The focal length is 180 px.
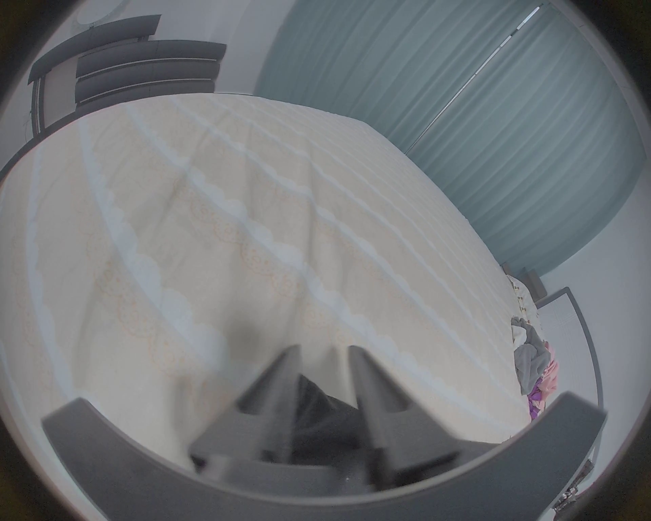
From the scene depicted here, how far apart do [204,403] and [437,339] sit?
216 millimetres

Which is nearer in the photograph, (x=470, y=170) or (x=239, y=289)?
(x=239, y=289)

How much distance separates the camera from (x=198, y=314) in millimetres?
80

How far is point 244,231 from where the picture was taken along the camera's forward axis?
0.12 m

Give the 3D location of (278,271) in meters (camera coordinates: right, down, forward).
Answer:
(-0.032, 0.007, 0.119)

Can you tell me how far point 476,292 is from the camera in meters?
0.32

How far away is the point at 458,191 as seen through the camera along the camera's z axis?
1092 millimetres

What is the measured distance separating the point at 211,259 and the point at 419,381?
0.19 m

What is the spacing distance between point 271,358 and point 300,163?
0.22m

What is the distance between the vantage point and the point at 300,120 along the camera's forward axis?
338mm

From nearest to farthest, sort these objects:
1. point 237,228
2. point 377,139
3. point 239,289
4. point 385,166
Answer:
point 239,289 < point 237,228 < point 385,166 < point 377,139

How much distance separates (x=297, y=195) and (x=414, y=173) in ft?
2.39

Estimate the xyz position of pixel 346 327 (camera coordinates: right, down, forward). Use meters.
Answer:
(0.016, 0.049, 0.123)

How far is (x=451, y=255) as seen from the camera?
330 mm

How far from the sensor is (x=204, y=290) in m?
0.09

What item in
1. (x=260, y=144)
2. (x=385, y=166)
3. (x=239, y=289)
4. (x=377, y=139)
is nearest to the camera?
(x=239, y=289)

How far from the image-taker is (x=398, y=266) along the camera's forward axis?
7.77 inches

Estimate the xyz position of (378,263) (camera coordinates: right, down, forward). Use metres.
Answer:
(0.056, 0.003, 0.180)

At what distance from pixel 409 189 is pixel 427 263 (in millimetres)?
275

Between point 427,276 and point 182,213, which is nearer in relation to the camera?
point 182,213

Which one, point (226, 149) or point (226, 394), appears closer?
point (226, 394)

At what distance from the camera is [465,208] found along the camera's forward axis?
112.6cm

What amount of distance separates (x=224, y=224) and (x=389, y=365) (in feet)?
0.55
